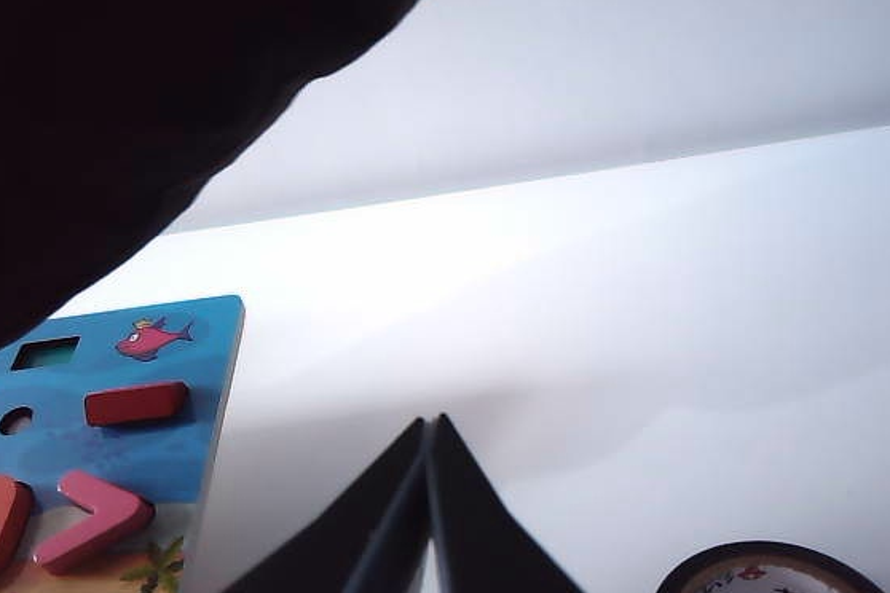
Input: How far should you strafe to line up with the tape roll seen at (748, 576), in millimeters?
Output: 83 millimeters to the right.
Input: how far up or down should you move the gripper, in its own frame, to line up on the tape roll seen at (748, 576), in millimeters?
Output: 69 millimeters down.
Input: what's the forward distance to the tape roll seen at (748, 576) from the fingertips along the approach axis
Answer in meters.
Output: Approx. 0.035 meters.
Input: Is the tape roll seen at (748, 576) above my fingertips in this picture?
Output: No.
